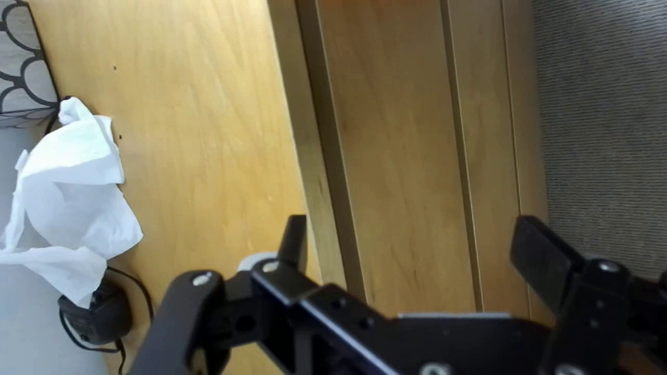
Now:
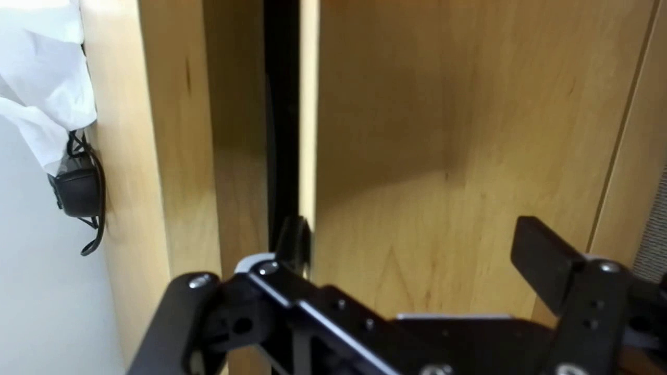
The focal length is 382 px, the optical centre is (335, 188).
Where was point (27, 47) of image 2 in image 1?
[59, 197]
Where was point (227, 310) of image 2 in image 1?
on the gripper
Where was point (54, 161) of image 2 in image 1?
[89, 293]
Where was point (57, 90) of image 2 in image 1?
[91, 227]
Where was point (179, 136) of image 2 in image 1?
[323, 222]
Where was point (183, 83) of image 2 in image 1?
[320, 189]
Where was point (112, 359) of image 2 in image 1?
out of view
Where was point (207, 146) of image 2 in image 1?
[335, 224]
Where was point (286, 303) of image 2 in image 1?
on the gripper
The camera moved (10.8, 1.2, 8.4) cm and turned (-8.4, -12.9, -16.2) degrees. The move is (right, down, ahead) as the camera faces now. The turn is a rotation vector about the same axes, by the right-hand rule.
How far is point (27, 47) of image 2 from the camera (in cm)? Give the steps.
In image 1: (59, 197)
Lens distortion: small
Corrected for the turn = (59, 197) rotated by (8.4, 12.9, 16.2) degrees = (183, 85)
Disparity in x = 183 - 27 = 156 px
Pixels from centre = 183 - 335 = -152 px
Depth = (focal length * move right - pixels from centre * move ahead) / disparity = (382 * 10.8 - (-152) * 8.4) / 156 = (4125.6 - (-1276.8)) / 156 = 5402.4 / 156 = 34.6 cm
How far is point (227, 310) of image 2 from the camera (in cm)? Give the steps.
In image 1: it moves with the camera, so can't triangulate
Estimated depth ~ 10.9 cm
